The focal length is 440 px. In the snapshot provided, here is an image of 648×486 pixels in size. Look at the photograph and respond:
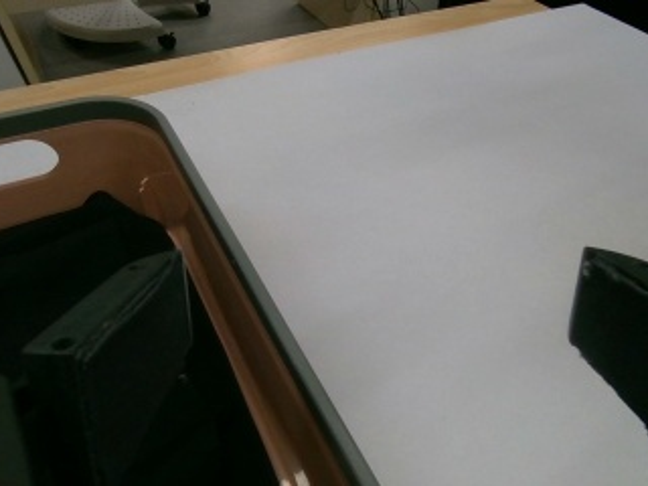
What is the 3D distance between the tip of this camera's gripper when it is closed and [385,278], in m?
0.163

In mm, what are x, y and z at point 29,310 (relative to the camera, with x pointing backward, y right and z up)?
(-210, -140, -32)

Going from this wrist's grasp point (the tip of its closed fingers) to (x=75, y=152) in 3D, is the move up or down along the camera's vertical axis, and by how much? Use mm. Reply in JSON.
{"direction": "up", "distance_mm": 56}

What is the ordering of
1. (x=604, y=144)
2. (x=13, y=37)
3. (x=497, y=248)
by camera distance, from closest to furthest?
(x=497, y=248) → (x=604, y=144) → (x=13, y=37)

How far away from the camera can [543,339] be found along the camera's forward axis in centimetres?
24.9

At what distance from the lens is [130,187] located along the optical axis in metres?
0.261

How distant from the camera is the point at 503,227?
1.008 feet

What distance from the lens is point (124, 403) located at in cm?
6.8

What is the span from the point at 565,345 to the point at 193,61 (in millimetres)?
444

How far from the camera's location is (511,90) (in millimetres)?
434

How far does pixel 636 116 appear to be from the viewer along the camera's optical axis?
41.7cm

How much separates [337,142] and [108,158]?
17.9 centimetres

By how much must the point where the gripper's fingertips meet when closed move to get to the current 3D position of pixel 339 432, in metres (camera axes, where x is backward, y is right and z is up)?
(-0.012, -0.008, -0.046)

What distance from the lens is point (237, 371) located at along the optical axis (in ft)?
0.727

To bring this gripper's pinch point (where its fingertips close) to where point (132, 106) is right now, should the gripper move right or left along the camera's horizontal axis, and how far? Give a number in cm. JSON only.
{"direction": "left", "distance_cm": 11.0}

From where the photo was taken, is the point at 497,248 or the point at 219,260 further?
the point at 497,248

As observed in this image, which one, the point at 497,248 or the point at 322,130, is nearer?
the point at 497,248

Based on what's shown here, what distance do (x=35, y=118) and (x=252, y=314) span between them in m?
0.156

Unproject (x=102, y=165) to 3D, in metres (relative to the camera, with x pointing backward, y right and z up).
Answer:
(-0.248, -0.124, 0.044)

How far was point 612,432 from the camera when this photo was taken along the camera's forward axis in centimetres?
21.6

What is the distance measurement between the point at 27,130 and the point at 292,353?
0.183m

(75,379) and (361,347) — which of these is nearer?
(75,379)

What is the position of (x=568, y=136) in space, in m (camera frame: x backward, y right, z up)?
(-0.386, 0.218, 0.095)

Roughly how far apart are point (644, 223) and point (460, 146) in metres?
0.148

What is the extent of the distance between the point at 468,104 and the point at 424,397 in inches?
11.65

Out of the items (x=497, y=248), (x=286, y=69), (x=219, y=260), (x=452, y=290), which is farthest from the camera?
(x=286, y=69)

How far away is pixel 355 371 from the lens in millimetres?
231
